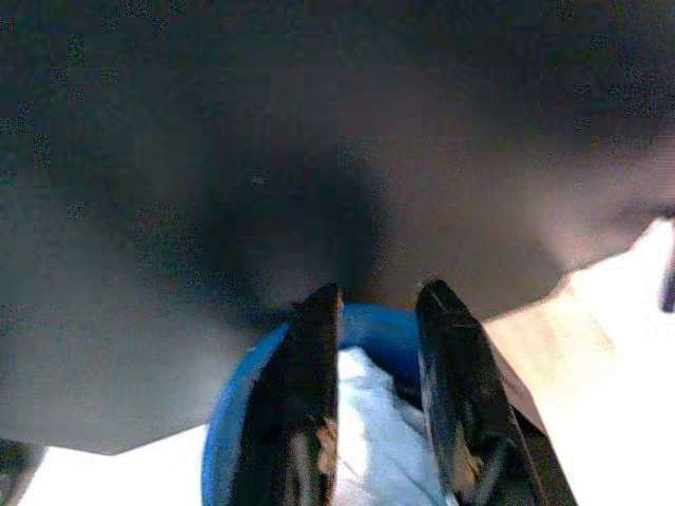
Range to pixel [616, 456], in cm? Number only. 57.5
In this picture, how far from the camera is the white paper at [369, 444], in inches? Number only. 19.3
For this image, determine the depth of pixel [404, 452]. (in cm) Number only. 48.4
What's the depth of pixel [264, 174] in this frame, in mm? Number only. 280
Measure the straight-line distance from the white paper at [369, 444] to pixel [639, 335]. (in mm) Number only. 464
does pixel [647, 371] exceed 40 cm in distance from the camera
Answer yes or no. yes
